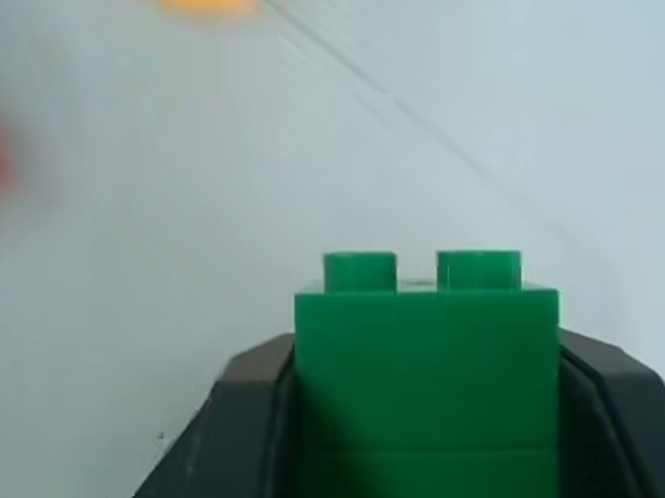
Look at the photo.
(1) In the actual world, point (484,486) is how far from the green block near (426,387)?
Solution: 0.5 inches.
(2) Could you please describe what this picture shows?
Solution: A green toy building brick with studs on top is held between two dark gripper fingers over a pale surface, with blurry orange and red shapes at the edges.
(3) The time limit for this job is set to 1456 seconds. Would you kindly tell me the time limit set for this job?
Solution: 1456 seconds
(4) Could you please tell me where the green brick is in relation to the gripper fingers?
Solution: Between the gripper fingers
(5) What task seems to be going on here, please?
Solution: The gripper seems to be picking up or moving a green toy brick.
